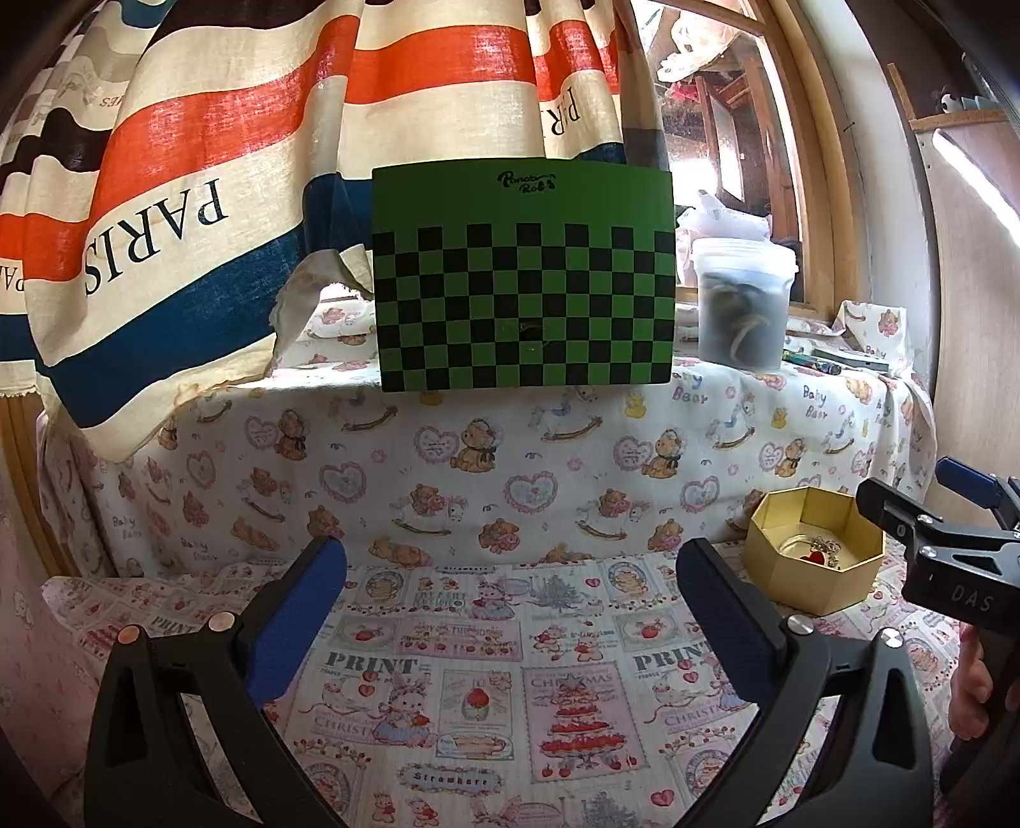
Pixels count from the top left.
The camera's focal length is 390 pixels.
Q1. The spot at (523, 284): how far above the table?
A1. Its height is 0.195 m.

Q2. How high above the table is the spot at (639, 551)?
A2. It's 0.000 m up.

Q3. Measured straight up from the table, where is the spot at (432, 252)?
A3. Its height is 0.213 m.

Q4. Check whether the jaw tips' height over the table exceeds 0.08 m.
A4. Yep.

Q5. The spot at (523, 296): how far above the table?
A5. It's 0.188 m up.

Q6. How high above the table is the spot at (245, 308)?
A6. Its height is 0.194 m.

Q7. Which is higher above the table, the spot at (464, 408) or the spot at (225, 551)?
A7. It's the spot at (464, 408).

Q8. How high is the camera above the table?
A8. The camera is at 0.183 m.

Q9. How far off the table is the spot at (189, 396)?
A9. It's 0.134 m up.

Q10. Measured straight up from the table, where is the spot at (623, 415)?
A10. It's 0.114 m up.

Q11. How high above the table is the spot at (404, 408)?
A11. Its height is 0.120 m.

